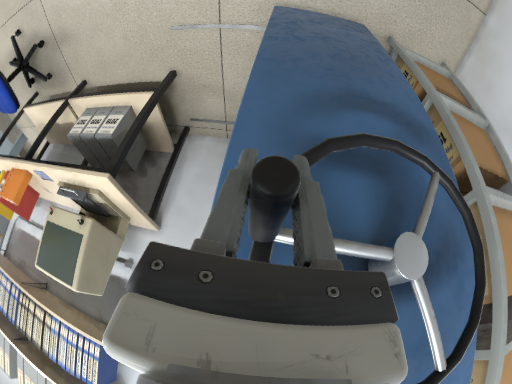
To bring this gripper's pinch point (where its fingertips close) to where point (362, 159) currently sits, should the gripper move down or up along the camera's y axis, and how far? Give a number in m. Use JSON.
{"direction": "up", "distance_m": 0.024}

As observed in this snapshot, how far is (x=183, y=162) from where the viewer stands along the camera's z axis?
4.881 feet

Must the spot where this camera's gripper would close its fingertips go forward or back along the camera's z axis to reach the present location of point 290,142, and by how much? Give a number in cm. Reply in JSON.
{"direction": "forward", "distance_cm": 12.8}

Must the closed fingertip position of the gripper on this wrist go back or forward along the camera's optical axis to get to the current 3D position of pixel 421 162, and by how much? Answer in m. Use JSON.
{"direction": "forward", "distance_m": 0.068}

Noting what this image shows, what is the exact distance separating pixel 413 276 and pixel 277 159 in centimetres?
17.6

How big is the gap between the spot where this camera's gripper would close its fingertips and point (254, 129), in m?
0.15

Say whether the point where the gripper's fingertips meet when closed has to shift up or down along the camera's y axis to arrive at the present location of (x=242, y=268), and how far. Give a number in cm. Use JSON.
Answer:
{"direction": "down", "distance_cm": 4.6}

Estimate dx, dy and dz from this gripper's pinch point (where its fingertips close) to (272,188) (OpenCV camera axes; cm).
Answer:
(-0.6, 2.2, -6.5)

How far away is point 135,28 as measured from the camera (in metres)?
0.83

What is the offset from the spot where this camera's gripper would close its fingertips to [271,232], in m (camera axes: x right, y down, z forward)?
(-0.003, 0.052, -0.016)

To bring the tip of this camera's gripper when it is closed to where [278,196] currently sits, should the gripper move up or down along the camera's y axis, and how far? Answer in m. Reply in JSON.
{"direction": "down", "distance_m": 0.026}

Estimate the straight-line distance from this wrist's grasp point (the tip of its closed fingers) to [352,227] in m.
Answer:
0.14

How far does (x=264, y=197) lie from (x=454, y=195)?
29.0 cm

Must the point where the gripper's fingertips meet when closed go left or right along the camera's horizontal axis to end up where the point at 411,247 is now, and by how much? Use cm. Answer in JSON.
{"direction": "right", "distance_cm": 14.0}

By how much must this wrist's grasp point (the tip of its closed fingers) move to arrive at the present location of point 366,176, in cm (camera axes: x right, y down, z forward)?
(13.9, 0.2, 10.7)

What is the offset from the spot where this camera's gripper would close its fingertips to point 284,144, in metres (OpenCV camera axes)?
(0.025, -0.041, 0.125)

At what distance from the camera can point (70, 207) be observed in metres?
1.25

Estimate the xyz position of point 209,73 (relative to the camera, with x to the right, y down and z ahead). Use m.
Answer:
(-0.271, -0.691, 1.117)

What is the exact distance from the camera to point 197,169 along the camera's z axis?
1.46m
